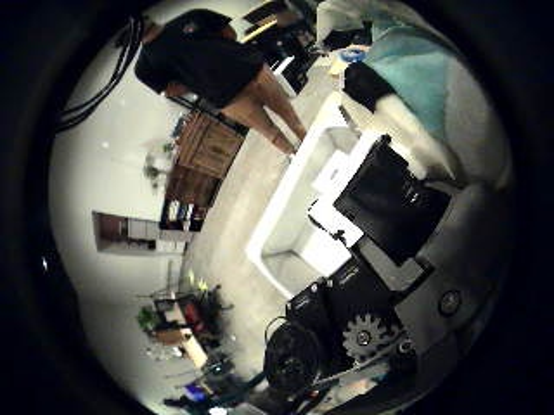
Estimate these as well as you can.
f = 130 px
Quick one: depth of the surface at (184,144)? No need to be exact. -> 1.4 meters
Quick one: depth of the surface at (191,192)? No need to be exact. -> 1.8 meters
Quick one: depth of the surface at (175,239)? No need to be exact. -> 2.2 meters
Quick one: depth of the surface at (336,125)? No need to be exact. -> 0.2 meters
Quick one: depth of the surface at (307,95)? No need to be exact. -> 1.4 meters
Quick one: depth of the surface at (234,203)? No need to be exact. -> 1.8 meters
